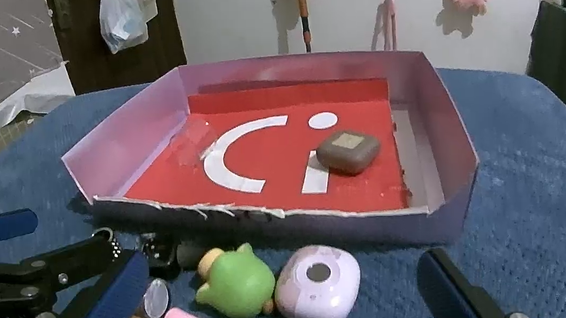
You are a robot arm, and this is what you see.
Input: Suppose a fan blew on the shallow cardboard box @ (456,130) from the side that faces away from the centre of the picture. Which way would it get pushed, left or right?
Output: left
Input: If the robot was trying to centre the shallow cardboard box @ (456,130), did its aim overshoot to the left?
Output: yes
